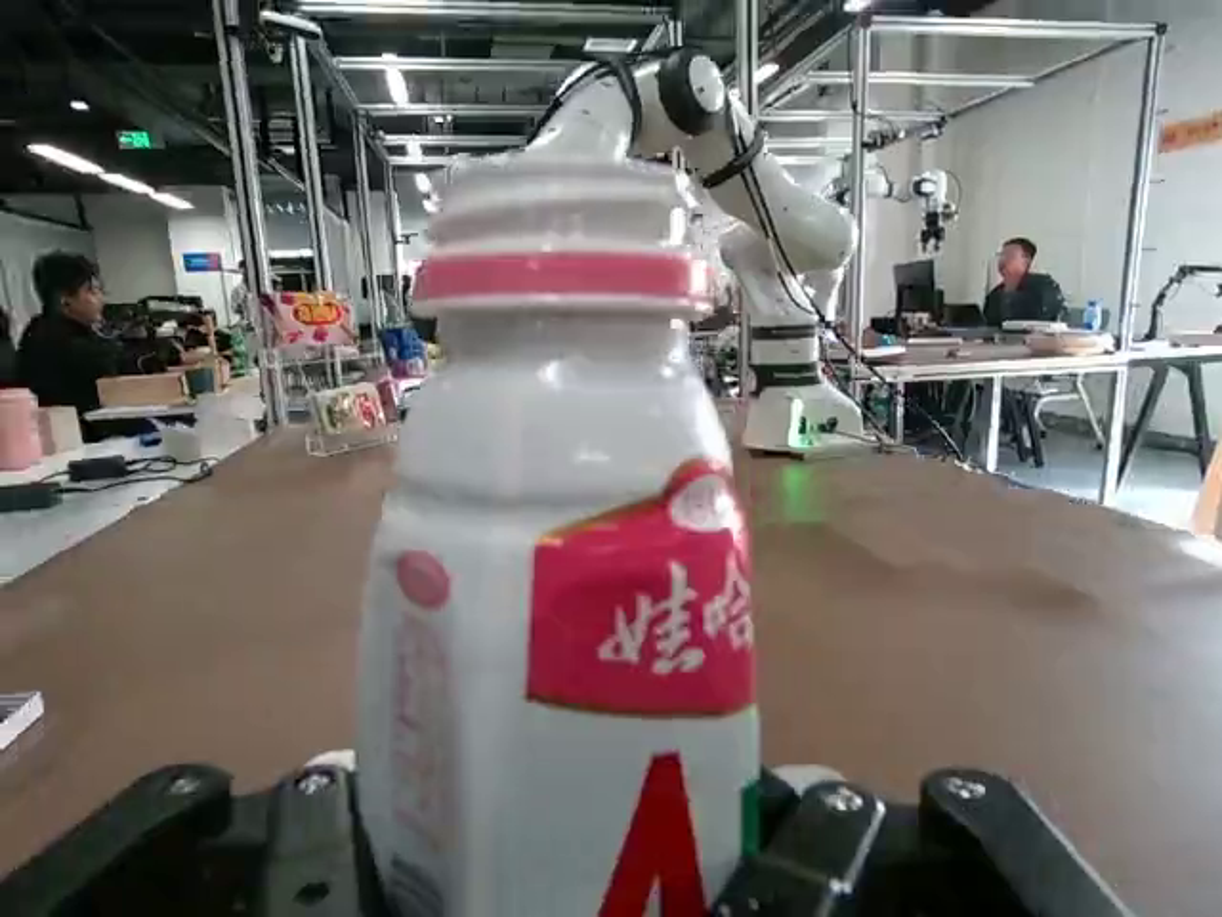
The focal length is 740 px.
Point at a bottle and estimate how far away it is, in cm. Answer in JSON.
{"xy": [558, 736], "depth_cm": 8.4}
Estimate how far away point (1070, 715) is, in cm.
43.8
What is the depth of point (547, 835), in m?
0.086
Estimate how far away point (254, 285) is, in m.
1.631
